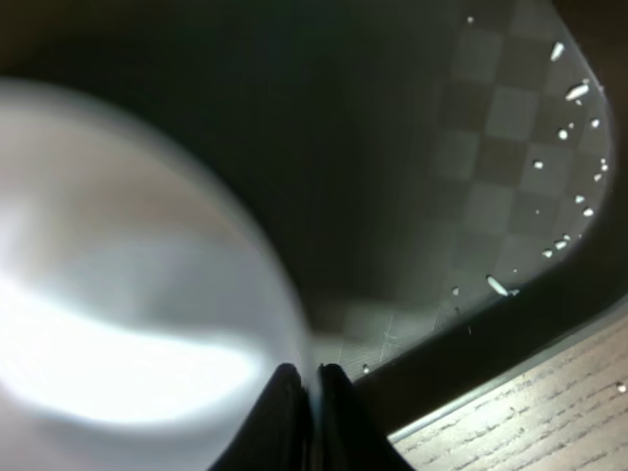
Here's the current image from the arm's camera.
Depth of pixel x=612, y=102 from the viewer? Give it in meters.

Close to 0.107 m.

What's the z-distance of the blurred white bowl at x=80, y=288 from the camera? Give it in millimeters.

It's 119 mm away.

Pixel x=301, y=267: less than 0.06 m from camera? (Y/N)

N

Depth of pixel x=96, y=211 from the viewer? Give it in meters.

I'd estimate 0.115 m.

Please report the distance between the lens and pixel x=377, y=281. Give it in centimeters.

It's about 12.1 cm away.

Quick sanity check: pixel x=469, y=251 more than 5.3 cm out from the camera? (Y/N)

Y

